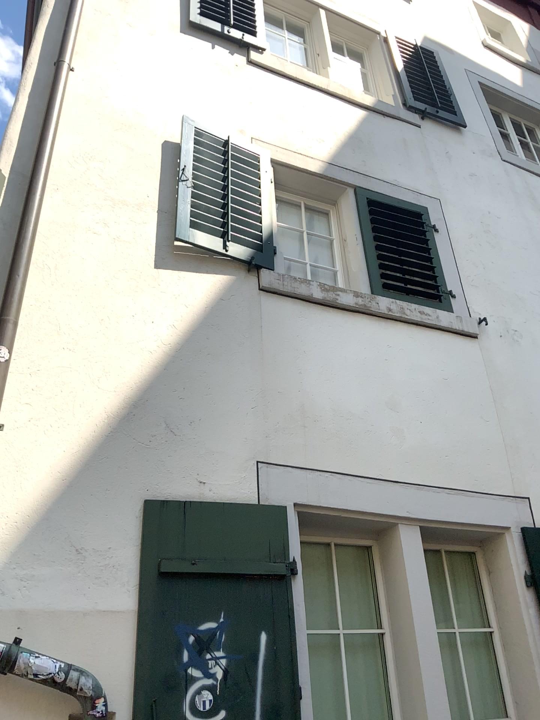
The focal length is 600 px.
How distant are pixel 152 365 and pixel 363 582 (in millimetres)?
1829

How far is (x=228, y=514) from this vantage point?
308 centimetres

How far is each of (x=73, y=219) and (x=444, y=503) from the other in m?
2.88

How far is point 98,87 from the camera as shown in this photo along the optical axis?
13.9 feet

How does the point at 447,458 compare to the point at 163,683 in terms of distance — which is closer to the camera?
the point at 163,683

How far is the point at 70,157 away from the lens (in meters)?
3.86

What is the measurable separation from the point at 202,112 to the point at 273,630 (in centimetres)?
376

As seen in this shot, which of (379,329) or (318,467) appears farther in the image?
(379,329)

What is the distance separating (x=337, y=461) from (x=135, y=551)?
1.30 m

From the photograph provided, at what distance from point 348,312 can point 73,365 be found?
1.94 metres

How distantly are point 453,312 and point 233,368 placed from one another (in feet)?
6.82

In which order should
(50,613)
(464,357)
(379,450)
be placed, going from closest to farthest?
(50,613), (379,450), (464,357)

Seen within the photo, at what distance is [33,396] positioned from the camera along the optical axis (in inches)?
119

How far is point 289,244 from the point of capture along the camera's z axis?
4812mm

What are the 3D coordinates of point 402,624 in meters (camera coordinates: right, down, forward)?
(0.74, 1.51, 3.42)

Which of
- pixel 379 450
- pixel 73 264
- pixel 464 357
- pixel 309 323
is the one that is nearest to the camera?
pixel 73 264

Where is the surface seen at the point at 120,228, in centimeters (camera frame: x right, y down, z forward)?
(-94, -81, 376)

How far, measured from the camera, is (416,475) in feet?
12.4

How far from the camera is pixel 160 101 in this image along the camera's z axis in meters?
4.52

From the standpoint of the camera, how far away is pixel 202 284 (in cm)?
383

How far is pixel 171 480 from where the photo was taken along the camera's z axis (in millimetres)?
3113

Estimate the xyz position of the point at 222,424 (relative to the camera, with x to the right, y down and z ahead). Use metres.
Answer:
(-0.28, 0.38, 3.39)

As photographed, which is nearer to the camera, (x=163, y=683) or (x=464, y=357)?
(x=163, y=683)
